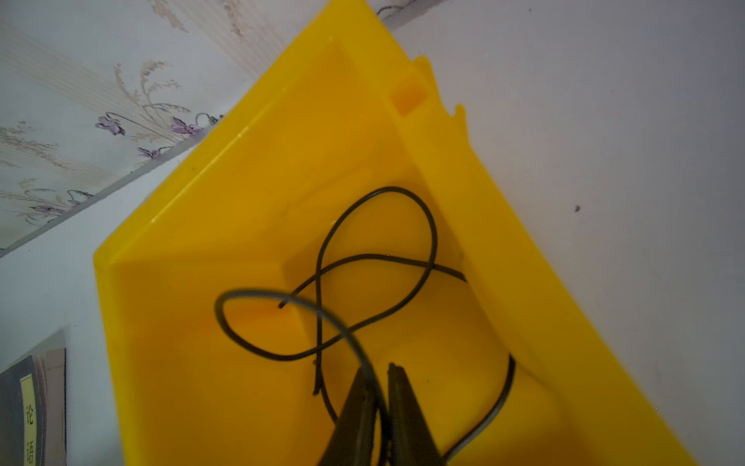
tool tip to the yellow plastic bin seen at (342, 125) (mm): 84
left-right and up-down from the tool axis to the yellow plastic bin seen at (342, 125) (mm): left: 11, up: 79
